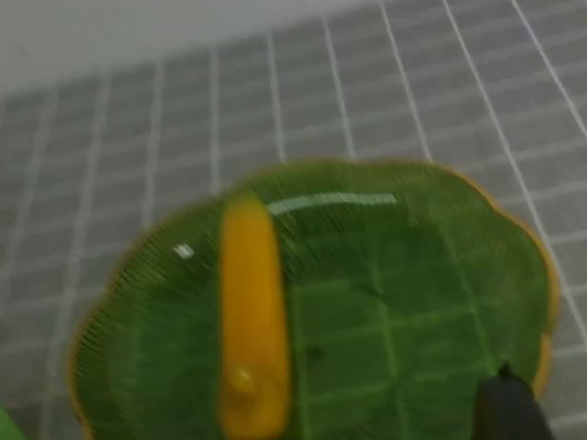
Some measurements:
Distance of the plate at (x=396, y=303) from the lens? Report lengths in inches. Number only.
19
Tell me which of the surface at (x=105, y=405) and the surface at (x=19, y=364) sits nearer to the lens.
surface at (x=105, y=405)
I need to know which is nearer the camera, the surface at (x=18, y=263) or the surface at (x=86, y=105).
surface at (x=18, y=263)
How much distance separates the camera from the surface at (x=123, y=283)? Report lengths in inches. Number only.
19
